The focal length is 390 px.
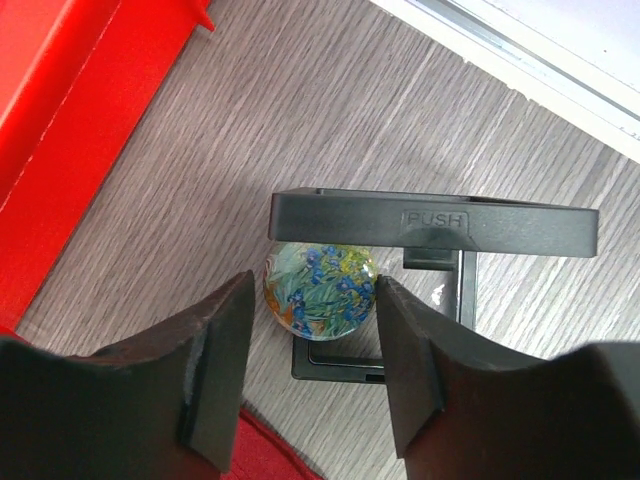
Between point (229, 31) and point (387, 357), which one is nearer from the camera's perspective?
point (387, 357)

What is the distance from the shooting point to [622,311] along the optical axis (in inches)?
6.17

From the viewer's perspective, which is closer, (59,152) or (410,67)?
(59,152)

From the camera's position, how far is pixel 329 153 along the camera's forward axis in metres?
0.16

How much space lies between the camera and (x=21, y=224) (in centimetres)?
11.7

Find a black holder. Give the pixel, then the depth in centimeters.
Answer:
[440, 223], 8.1 centimeters

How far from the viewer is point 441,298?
0.518 feet

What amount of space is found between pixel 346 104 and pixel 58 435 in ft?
0.47

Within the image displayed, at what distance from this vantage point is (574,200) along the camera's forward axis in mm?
157

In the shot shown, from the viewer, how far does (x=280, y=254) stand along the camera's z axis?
135mm

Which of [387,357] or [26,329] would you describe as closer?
[387,357]

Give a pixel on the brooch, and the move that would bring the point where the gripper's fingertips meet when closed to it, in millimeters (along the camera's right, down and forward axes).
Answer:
(320, 290), offset (2, -1, -18)

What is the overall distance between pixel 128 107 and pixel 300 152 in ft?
0.22

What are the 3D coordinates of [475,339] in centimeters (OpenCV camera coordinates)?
(3.4, 2.2, 8.7)

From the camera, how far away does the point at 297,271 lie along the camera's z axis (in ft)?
0.43

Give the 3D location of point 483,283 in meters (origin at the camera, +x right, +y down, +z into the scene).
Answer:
(0.066, 0.018, 0.159)

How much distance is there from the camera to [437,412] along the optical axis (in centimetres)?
7.1

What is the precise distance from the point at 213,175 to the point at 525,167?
127 millimetres

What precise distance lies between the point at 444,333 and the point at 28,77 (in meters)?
0.11
